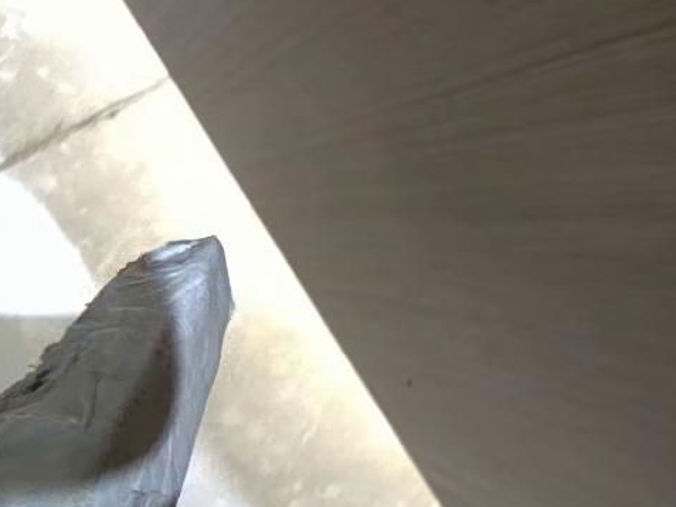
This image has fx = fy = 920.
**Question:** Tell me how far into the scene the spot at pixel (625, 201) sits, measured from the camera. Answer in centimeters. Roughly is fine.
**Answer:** I'd say 13 cm.

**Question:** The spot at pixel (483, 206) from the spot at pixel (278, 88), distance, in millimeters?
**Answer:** About 68 mm, straight-line.

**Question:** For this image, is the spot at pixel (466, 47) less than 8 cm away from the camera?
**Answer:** No

